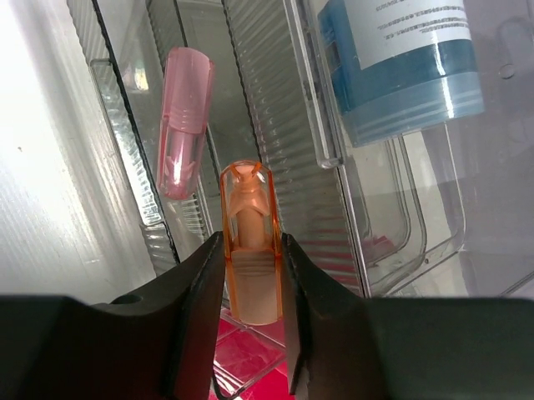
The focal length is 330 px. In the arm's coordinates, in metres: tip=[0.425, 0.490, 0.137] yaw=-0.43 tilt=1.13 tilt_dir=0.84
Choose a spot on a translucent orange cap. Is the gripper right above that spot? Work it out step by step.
Translucent orange cap: pixel (249, 242)
Going straight down, the gripper lands at: (253, 241)
Gap right in the picture ≈ -0.009 m
Gap up in the picture ≈ -0.001 m
Picture right, in the arm's axes = (cos(yaw), sin(yaw)) = (cos(-0.43), sin(-0.43)) = (0.909, -0.417)
Picture up, in the arm's axes = (-sin(yaw), cos(yaw)) = (0.417, 0.909)
Move = gap right · picture right + gap up · picture up = -0.009 · (0.909, -0.417) + (-0.001) · (0.417, 0.909) = (-0.009, 0.003) m
Target = tip + move = (0.425, 0.490) + (-0.009, 0.003) = (0.416, 0.493) m
Distance to move = √((-0.009)² + 0.003²) = 0.009 m
Lined up (within 0.02 m)? 0.009 < 0.02, so yes
